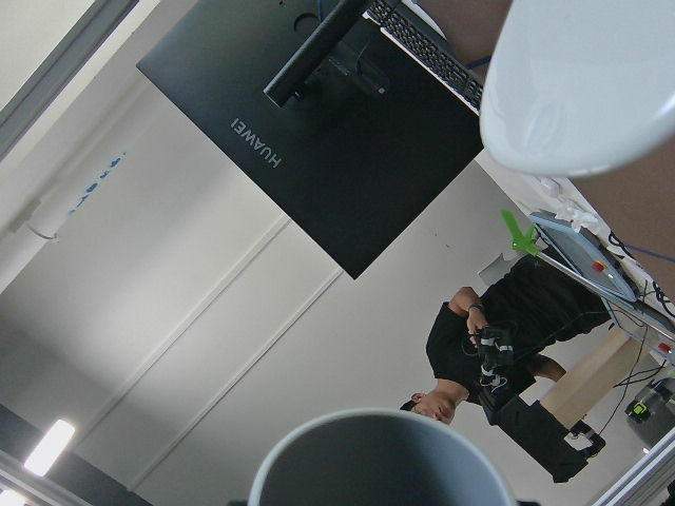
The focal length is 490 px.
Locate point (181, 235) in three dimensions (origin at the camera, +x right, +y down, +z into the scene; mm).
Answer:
(-863, -86, 2684)

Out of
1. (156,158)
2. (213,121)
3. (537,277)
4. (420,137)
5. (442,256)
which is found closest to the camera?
(420,137)

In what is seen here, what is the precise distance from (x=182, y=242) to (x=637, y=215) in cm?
237.5

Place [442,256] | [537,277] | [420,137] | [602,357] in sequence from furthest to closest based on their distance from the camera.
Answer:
[442,256]
[537,277]
[602,357]
[420,137]

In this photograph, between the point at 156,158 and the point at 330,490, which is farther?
the point at 156,158

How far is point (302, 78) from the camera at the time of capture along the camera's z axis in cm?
71.7

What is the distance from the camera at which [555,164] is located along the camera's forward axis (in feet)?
0.395

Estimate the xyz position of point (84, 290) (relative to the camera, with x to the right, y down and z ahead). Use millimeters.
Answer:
(-1405, 217, 2699)

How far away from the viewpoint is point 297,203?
771 millimetres

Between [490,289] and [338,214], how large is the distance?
1.526 meters

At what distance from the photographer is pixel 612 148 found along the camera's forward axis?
10.1 cm

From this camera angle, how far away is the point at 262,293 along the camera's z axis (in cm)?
275.9

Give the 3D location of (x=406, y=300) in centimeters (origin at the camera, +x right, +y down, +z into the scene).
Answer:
(39.2, 28.8, 282.1)

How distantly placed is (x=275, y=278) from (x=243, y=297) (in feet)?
0.704

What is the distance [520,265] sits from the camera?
201.2 cm

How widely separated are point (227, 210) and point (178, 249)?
347 mm

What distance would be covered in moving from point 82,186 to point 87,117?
29.4 centimetres

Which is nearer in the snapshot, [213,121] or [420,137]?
[420,137]

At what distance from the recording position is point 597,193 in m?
0.733

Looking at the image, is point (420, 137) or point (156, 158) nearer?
point (420, 137)

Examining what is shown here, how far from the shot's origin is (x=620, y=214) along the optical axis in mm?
730

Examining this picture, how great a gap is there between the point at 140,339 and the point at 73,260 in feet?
1.861

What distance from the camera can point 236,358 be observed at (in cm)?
280.9
